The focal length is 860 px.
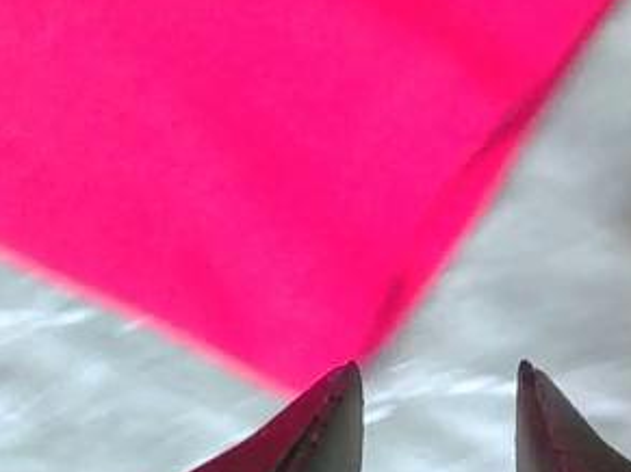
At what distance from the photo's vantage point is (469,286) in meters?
0.213

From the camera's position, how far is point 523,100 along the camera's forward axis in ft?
0.599

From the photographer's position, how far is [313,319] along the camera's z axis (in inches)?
8.96

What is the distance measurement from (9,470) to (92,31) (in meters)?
0.163

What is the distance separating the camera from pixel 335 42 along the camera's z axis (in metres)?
0.185

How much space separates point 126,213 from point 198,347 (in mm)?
45

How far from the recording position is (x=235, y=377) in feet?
0.816

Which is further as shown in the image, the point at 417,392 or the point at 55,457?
the point at 55,457

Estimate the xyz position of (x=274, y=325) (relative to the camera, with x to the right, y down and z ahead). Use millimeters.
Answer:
(-10, 24, 232)

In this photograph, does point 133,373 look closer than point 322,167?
No

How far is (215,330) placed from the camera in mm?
238

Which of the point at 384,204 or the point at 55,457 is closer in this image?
the point at 384,204

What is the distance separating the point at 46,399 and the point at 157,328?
0.169 ft

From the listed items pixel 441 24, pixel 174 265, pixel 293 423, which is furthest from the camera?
pixel 174 265

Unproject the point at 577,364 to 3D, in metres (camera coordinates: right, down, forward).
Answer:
(0.070, 0.034, 0.219)

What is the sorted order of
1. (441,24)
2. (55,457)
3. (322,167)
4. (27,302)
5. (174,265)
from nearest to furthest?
(441,24) < (322,167) < (174,265) < (27,302) < (55,457)

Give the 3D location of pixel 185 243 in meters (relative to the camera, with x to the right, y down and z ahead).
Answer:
(-0.032, 0.002, 0.224)

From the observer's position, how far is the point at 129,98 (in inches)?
8.10

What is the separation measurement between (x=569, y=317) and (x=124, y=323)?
0.121 m

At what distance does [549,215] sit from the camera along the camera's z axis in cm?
19.7

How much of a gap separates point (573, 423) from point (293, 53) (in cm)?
10.9

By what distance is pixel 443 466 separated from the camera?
0.251 metres

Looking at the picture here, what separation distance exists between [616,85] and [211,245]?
0.350 ft
